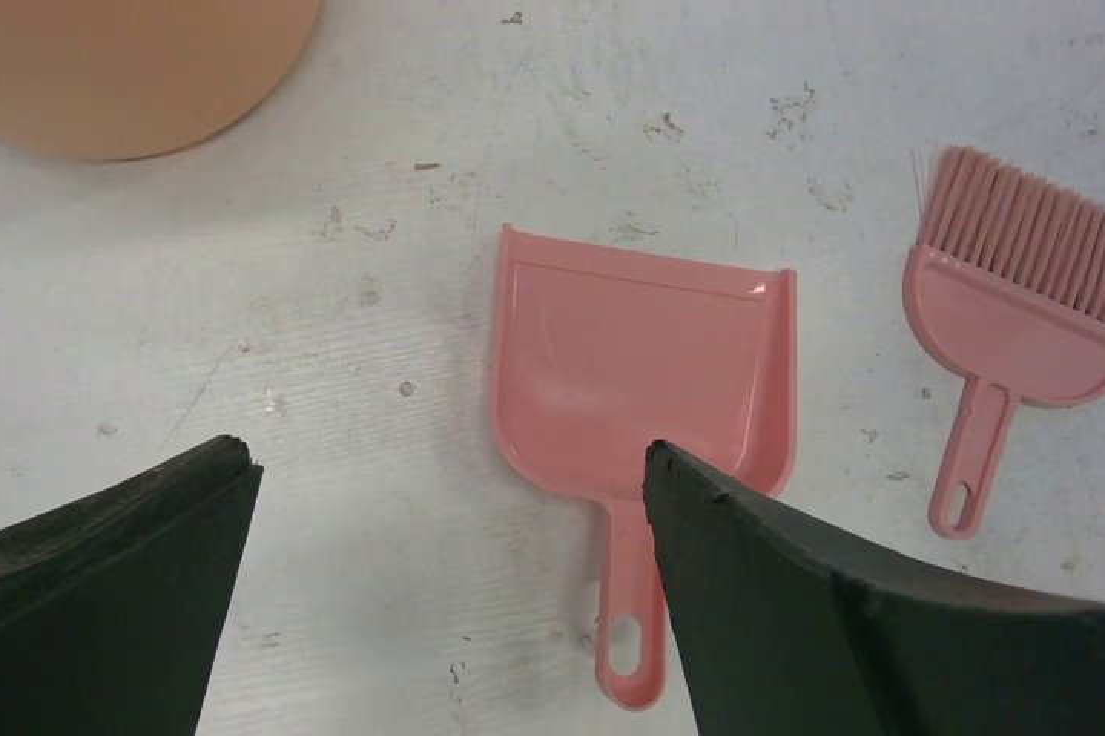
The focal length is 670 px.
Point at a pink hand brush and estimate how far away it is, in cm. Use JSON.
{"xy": [1015, 267], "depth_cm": 34.2}
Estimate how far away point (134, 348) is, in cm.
30.5
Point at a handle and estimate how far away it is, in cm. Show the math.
Position in the image: (989, 402)
Edge pixels: (946, 452), (995, 468)
Span in pixels = sqrt((995 - 946)^2 + (468 - 452)^2) = 52 px
Real span ≈ 2.6 cm
Depth = focal length * real span / span in pixels = 670 * 2.6 / 52 = 33.5 cm
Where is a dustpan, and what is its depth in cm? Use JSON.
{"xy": [645, 341], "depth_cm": 32.4}
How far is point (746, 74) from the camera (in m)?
0.346
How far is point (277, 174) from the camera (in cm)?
32.0
